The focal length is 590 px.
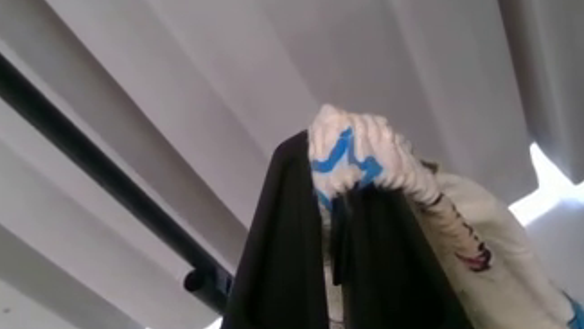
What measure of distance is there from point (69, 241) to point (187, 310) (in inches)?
13.83

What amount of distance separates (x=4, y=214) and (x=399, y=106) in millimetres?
747

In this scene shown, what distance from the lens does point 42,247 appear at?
1120mm

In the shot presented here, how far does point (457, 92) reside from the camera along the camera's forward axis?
109.5cm

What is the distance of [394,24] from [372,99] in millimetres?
150

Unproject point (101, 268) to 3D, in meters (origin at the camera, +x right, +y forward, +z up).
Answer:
(-0.393, 1.191, -0.217)

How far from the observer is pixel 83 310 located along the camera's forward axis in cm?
126.8

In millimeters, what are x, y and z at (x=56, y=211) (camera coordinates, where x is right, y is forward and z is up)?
(-437, 1067, -88)

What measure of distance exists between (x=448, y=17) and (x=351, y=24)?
0.17 metres

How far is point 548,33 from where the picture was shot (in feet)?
3.26

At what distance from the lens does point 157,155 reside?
40.58 inches

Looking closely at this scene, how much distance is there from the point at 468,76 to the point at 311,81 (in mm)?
300

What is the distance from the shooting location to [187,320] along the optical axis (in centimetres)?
138.2

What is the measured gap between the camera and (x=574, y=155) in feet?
3.89

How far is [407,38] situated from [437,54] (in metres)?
0.08

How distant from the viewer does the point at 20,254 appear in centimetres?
112.2

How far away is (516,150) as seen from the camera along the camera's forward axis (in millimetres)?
1252

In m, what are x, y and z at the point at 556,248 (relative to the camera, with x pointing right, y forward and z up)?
(0.522, 1.165, -0.168)
